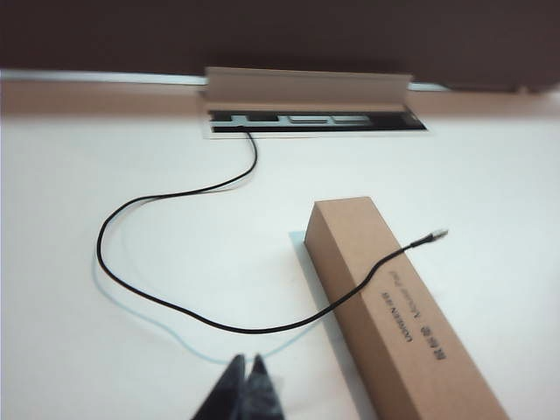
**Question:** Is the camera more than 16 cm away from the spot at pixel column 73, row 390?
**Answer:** yes

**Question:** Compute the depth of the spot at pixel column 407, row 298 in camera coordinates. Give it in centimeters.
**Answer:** The depth is 34.2 cm.

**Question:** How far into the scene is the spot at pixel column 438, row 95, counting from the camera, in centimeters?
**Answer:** The depth is 80.8 cm.

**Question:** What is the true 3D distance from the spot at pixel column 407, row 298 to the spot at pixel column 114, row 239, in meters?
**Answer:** 0.300 m or so.

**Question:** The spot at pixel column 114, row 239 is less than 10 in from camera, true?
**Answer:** no

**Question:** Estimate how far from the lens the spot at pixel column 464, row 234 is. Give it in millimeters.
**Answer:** The depth is 513 mm.

